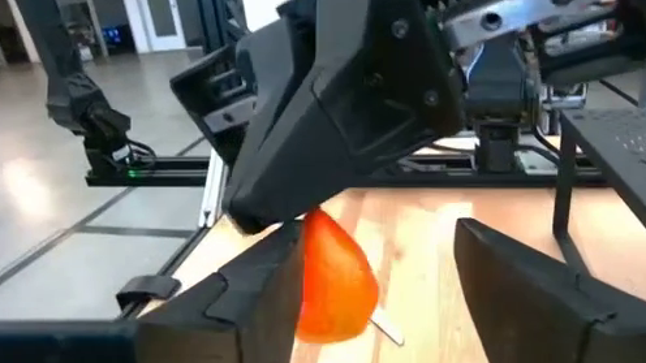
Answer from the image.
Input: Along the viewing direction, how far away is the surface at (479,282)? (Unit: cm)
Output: 9.0 centimeters
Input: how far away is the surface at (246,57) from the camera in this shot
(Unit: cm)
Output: 17.4 centimeters
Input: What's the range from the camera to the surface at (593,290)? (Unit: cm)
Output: 6.6 centimeters
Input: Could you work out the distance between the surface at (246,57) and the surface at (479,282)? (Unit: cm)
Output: 12.9 centimeters
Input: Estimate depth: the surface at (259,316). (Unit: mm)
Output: 68 millimeters
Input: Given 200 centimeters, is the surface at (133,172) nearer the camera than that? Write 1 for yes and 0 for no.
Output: 1
